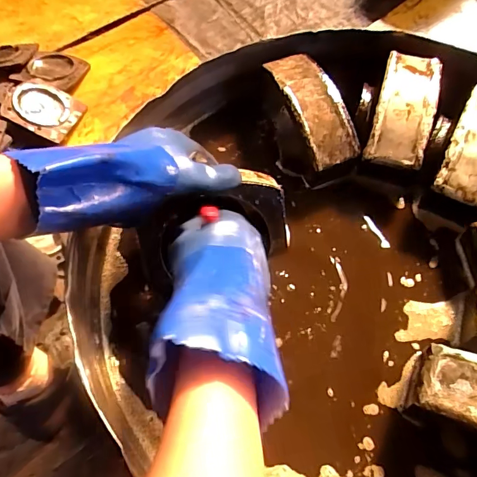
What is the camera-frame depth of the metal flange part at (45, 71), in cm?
103.9
